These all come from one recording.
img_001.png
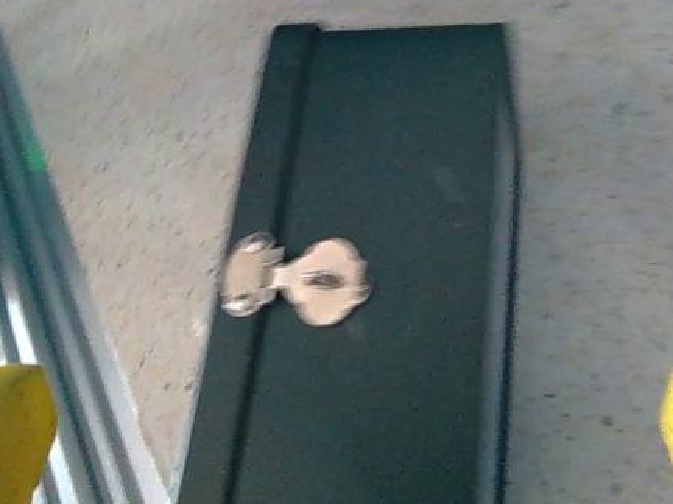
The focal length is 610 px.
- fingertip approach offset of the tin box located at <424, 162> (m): 0.085
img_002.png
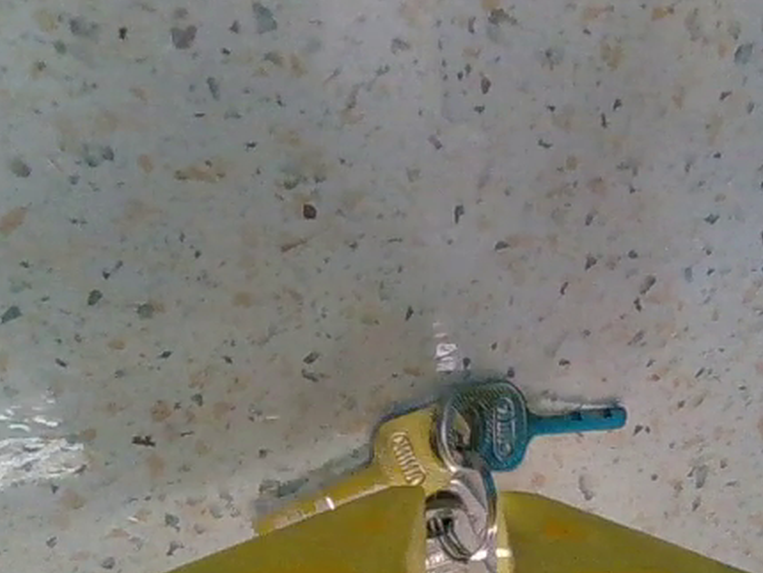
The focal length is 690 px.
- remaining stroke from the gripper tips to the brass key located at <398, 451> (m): 0.017
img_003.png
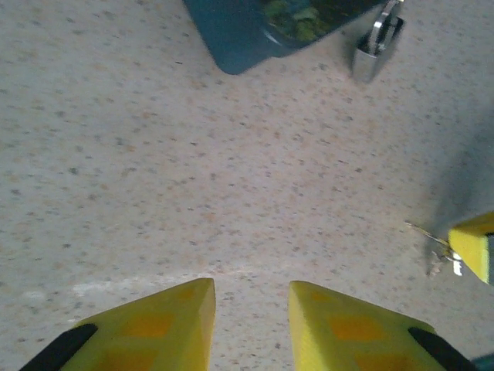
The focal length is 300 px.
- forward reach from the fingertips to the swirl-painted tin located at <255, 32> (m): 0.050
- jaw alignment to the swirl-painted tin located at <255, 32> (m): 0.001 to the right, then 0.073 up
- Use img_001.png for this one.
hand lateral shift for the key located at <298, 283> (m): 0.015 to the left
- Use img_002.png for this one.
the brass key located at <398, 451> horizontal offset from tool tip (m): 0.010 to the left
